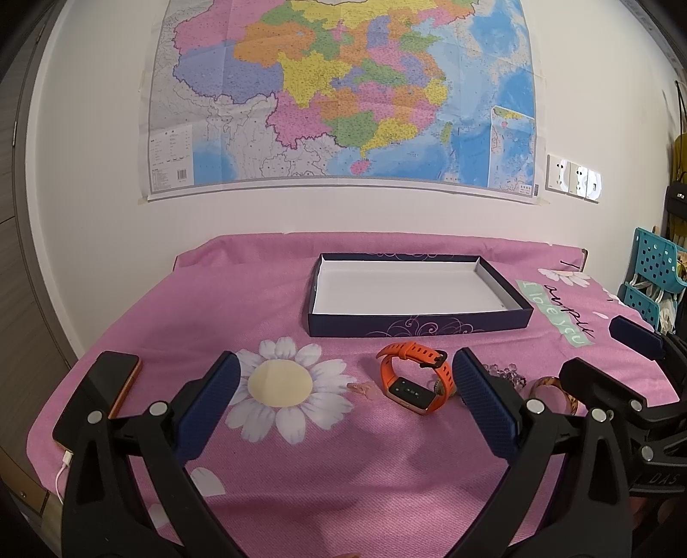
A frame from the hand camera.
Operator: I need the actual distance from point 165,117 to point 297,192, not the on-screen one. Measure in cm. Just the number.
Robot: 37.4
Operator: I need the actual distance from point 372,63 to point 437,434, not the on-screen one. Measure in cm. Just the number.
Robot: 57.5
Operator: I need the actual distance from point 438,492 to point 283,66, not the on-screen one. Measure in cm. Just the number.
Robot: 64.4
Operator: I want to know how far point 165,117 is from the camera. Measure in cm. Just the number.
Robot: 40.9
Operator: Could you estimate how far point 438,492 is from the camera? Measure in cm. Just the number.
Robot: 13.0
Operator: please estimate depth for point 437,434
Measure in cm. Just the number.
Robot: 17.9
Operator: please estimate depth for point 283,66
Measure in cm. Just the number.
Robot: 38.4
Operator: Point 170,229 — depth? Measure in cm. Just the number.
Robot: 52.3
